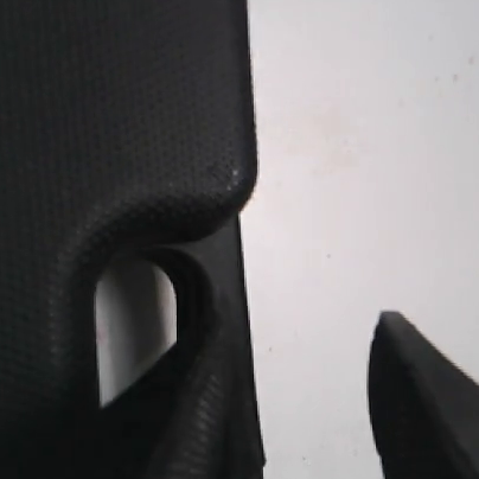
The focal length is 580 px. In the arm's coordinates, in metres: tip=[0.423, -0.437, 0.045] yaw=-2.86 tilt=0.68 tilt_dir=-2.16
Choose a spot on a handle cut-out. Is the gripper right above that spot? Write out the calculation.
Handle cut-out: at (131, 326)
Spot straight below the gripper: (181, 336)
Error right in the picture ≈ -0.018 m
Error up in the picture ≈ 0.005 m
Picture right, in the arm's axes = (cos(yaw), sin(yaw)) = (cos(-2.86), sin(-2.86)) = (-0.961, -0.278)
Picture up, in the arm's axes = (-sin(yaw), cos(yaw)) = (0.278, -0.961)
Move = error right × picture right + error up × picture up = -0.018 × (-0.961, -0.278) + 0.005 × (0.278, -0.961) = (0.019, 0.000) m
Target = tip + move = (0.423, -0.437) + (0.019, 0.000) = (0.442, -0.437) m
Distance to move = √(0.019² + 0.000²) = 0.019 m
Lined up (within 0.02 m)? 0.019 < 0.02, so yes
